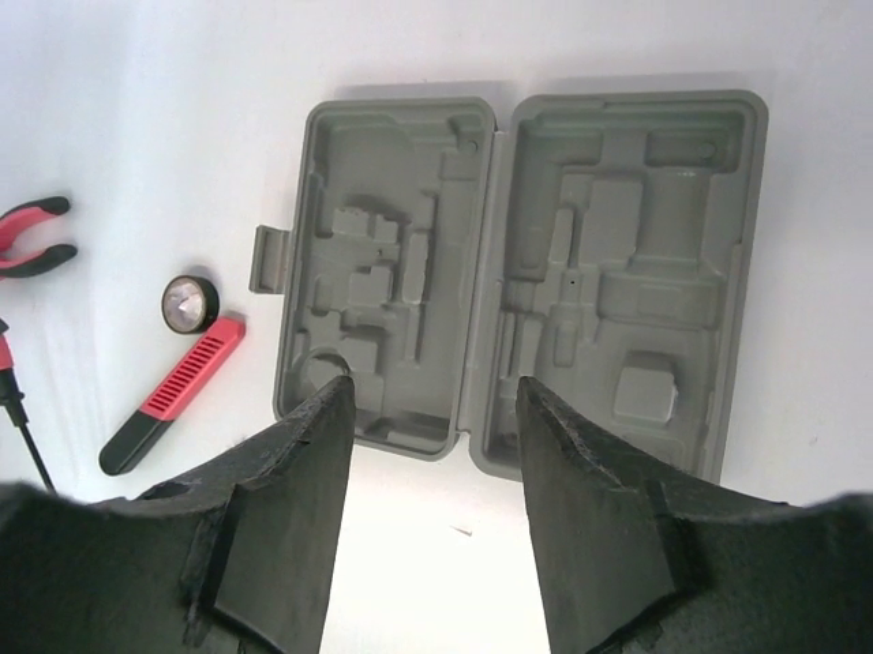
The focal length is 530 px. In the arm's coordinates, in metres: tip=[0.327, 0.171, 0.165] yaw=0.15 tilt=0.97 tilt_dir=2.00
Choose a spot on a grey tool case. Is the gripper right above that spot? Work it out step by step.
Grey tool case: at (461, 258)
Going straight down, the gripper lands at: (535, 363)
Error right in the image ~ -0.044 m
Error up in the image ~ 0.059 m
Image right, in the arm's axes = (cos(yaw), sin(yaw)) = (cos(0.15), sin(0.15)) = (0.989, 0.149)
Image up, in the arm's axes = (-sin(yaw), cos(yaw)) = (-0.149, 0.989)
Move = error right * image right + error up * image up = -0.044 * (0.989, 0.149) + 0.059 * (-0.149, 0.989) = (-0.052, 0.052) m
Target = tip + move = (0.327, 0.171) + (-0.052, 0.052) = (0.275, 0.223) m
Length of the move = sqrt((-0.052)**2 + 0.052**2) = 0.074 m
Lined up (within 0.02 m)? 0.074 >= 0.02, so no
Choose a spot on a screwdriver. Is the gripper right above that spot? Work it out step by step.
Screwdriver: at (10, 394)
Going straight down, the gripper lands at: (535, 363)
Error right in the image ~ -0.364 m
Error up in the image ~ -0.027 m
Image right, in the arm's axes = (cos(yaw), sin(yaw)) = (cos(0.15), sin(0.15)) = (0.989, 0.149)
Image up, in the arm's axes = (-sin(yaw), cos(yaw)) = (-0.149, 0.989)
Move = error right * image right + error up * image up = -0.364 * (0.989, 0.149) + (-0.027) * (-0.149, 0.989) = (-0.356, -0.081) m
Target = tip + move = (0.327, 0.171) + (-0.356, -0.081) = (-0.029, 0.090) m
Length of the move = sqrt((-0.356)**2 + (-0.081)**2) = 0.365 m
Lined up (within 0.02 m)? 0.365 >= 0.02, so no
